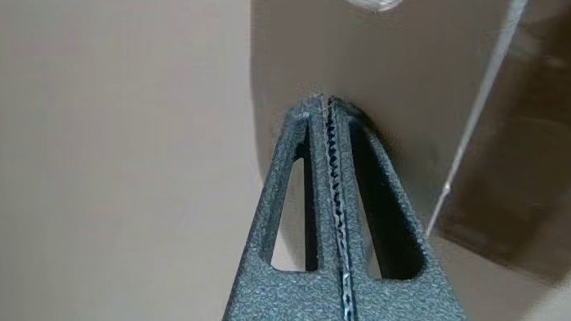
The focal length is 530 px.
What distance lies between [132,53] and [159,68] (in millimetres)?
16

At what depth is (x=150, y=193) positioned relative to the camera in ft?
1.06

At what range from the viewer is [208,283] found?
1.175 ft

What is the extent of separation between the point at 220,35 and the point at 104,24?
68mm

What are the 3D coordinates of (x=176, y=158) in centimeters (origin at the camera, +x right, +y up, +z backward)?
(-6.1, 0.1, -29.0)

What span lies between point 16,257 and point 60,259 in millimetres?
87

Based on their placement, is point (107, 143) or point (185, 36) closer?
point (185, 36)

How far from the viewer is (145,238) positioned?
360 mm

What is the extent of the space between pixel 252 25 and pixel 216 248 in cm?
16.1

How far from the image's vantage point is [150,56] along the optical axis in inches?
9.86

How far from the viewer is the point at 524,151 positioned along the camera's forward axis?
170 mm

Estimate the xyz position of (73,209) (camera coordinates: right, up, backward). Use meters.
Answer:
(-0.156, -0.036, -0.386)

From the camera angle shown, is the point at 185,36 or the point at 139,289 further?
the point at 139,289

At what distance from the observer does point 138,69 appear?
260mm

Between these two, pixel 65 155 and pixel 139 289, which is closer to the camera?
pixel 65 155

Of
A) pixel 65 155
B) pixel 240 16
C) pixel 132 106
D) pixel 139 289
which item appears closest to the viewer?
pixel 240 16

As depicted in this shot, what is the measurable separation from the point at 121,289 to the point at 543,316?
320 mm

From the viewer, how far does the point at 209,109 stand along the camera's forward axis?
0.25 meters

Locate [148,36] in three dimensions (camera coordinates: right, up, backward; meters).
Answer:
(-0.064, 0.058, -0.243)

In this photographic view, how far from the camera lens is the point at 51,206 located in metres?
0.40

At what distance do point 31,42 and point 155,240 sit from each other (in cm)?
14.8

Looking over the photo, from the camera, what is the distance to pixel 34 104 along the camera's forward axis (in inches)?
12.79

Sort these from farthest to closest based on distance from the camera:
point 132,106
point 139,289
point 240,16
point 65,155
point 139,289, point 65,155, point 132,106, point 240,16
